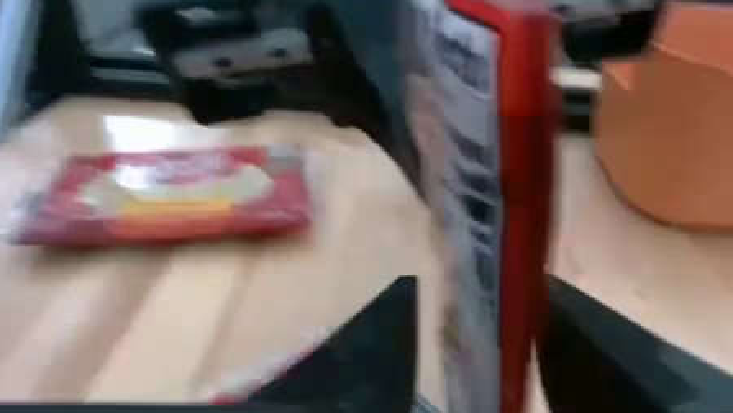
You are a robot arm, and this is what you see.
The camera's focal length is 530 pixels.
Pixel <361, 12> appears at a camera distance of 0.154 meters.
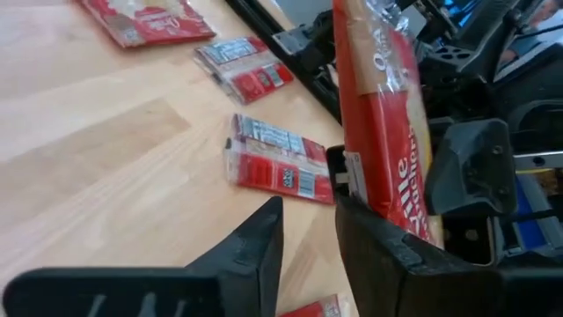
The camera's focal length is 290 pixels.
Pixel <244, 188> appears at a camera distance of 0.331 meters.
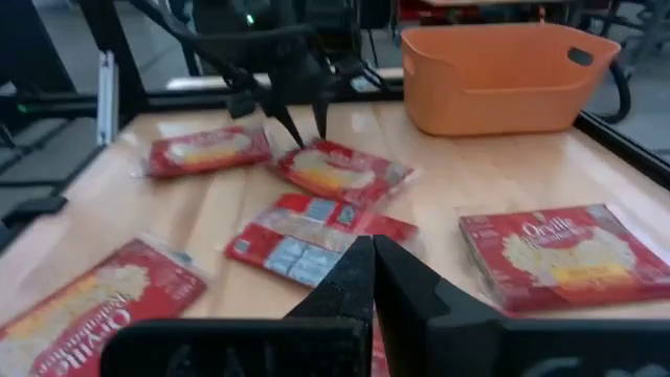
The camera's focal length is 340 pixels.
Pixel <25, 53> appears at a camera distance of 2.318 meters.
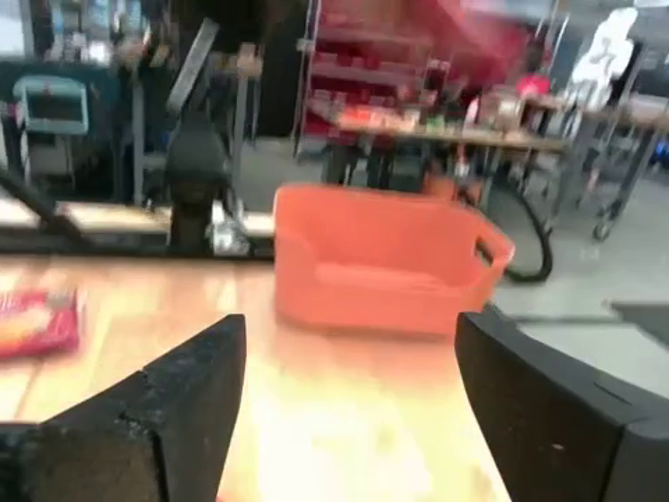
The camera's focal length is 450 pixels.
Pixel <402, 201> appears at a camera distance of 0.639 meters.
